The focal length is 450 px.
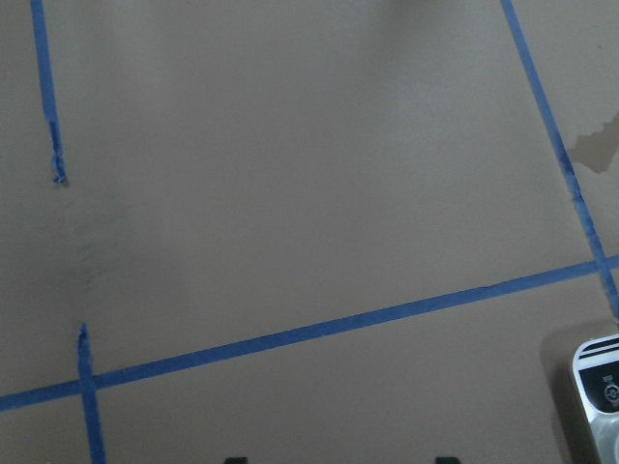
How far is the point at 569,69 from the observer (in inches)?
15.39

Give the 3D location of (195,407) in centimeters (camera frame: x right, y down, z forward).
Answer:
(-8.1, 12.3, 31.9)

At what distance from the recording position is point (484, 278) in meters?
0.353

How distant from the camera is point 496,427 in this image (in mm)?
331

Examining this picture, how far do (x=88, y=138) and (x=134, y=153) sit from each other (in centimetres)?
3.8

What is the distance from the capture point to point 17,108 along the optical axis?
352 mm

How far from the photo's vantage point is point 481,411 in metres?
0.333

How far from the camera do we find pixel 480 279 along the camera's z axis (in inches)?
13.87

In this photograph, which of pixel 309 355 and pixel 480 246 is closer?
pixel 309 355

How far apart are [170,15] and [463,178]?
0.916 feet

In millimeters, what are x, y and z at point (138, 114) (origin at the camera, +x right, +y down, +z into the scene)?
(-136, -96, 358)

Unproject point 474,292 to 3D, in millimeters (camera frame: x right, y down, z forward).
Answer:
(128, 45, 350)

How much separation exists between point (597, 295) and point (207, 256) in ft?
1.010

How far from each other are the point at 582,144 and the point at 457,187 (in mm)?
116

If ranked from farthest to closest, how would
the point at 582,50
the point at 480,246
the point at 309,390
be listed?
the point at 582,50 > the point at 480,246 > the point at 309,390

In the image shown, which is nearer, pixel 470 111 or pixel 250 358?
pixel 250 358

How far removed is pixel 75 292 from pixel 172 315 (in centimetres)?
7.2

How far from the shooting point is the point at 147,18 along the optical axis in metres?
0.375

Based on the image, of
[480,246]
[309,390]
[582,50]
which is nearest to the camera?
[309,390]

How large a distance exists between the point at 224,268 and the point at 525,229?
241 mm

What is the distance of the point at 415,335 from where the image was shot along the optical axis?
340 mm

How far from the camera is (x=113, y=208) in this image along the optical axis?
1.123ft
